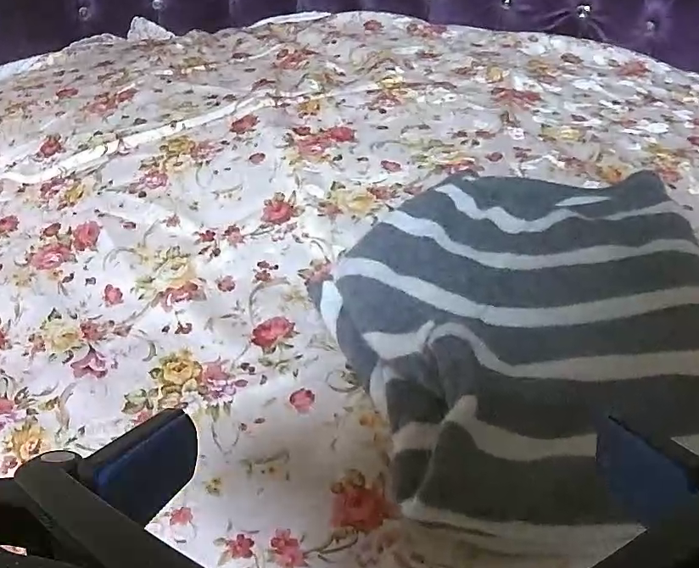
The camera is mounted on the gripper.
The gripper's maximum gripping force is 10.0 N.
**What's the range from the camera to the point at (x=103, y=286)?**
The point at (x=103, y=286) sits about 37 centimeters away.

**What's the camera's distance to the floral bedspread at (x=169, y=233)?**
Around 40 centimeters.

**Quick one: depth of the point at (x=693, y=424)?**
Roughly 22 centimeters from the viewpoint.

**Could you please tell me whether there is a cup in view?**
No, there isn't.

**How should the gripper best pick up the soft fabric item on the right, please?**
Gently pinch a raised fold.

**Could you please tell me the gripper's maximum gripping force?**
The gripper's maximum gripping force is 10.0 N.

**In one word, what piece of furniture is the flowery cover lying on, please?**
Bed

